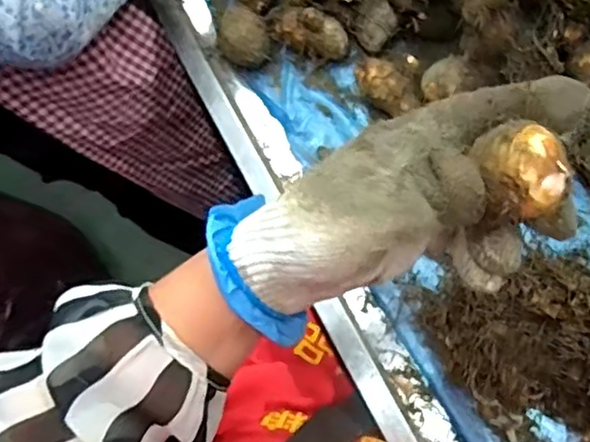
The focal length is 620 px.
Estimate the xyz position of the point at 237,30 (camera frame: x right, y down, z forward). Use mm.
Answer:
(-46, -166, 559)

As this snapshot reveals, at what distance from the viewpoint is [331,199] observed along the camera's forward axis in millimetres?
277

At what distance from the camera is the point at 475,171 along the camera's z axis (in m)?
0.237

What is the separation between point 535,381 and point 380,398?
11.6cm

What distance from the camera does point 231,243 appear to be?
1.021 ft

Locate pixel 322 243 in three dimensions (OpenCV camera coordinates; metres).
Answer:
(0.014, 0.010, 0.279)

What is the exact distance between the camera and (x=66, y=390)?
0.320 meters

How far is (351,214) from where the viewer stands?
0.270 m

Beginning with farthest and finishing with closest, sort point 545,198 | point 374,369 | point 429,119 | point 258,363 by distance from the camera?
point 258,363 → point 374,369 → point 429,119 → point 545,198

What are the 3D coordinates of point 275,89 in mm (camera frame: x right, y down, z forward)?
(-14, -122, 587)

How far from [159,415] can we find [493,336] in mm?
244

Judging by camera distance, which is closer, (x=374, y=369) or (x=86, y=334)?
(x=86, y=334)

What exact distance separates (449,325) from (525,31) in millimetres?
246

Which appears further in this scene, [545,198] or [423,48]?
[423,48]

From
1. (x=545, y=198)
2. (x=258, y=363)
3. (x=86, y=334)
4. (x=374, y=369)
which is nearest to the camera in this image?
(x=545, y=198)

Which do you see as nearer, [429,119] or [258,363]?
[429,119]

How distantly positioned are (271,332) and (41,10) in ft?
0.951

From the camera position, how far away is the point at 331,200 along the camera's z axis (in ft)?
0.906

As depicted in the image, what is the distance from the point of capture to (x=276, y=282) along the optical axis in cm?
30.4

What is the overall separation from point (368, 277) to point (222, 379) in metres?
0.093

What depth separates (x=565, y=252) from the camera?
47.5 centimetres

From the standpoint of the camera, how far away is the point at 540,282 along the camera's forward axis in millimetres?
457

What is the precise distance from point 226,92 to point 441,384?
31.6 cm
